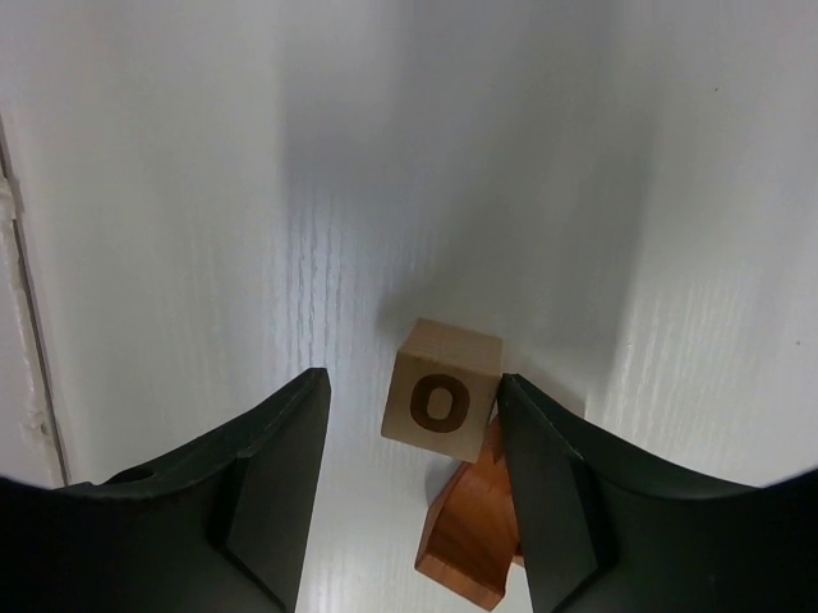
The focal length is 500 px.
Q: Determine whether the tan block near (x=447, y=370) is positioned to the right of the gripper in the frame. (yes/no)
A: Yes
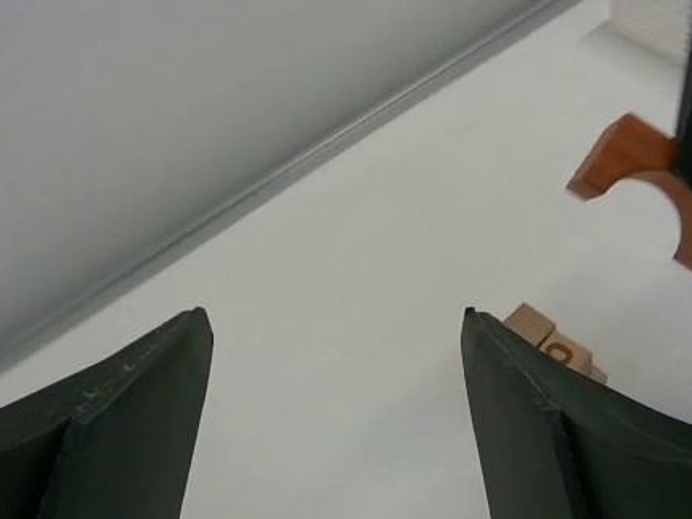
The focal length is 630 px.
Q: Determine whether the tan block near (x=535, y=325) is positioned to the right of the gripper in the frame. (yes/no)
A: Yes
